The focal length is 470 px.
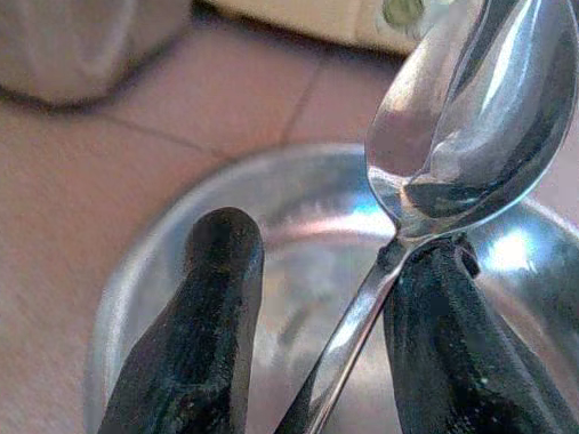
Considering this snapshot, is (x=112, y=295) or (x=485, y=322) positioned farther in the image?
(x=112, y=295)

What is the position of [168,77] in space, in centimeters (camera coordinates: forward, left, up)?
(23.4, 6.2, 7.1)

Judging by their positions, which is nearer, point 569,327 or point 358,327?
point 358,327

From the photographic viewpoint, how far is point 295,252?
0.583 ft

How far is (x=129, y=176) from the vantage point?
18.7cm

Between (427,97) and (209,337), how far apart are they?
0.086m

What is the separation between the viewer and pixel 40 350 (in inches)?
5.32

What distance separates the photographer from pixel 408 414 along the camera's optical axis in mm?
77

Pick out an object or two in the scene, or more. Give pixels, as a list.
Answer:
- shiny metal spoon (468,109)

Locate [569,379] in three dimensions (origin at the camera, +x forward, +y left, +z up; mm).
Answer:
(155, -95, -56)

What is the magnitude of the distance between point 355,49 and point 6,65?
19.3 cm

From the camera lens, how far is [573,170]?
25.2 centimetres

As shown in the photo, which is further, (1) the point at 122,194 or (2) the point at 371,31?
(2) the point at 371,31

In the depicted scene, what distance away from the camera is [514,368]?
0.201 ft

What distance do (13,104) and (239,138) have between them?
10.0cm

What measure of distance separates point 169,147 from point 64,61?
2.05 inches

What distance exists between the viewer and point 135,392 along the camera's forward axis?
2.37 inches

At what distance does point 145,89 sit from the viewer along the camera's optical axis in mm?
225
